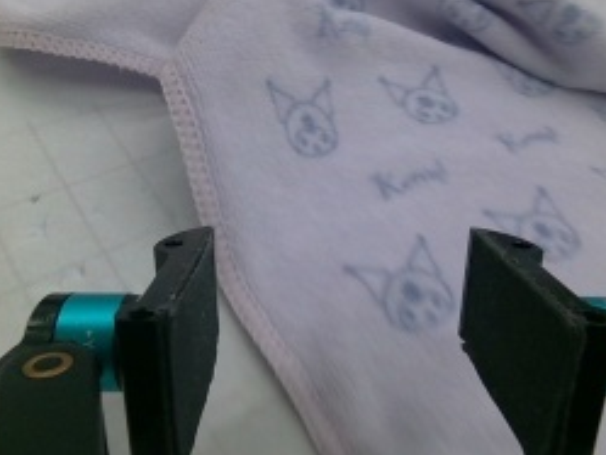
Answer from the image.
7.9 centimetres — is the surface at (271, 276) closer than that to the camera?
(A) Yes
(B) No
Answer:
B
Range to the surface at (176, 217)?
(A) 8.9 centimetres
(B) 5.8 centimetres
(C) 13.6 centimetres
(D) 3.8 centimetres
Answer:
C
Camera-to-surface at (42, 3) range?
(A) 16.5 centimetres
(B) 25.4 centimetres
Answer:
A
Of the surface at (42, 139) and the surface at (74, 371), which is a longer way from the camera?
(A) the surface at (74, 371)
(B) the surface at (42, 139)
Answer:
B
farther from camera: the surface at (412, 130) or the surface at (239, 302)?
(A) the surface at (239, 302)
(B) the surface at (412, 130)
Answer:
B
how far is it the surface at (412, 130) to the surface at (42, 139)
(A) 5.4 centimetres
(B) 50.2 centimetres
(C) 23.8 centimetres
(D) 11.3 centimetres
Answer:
D
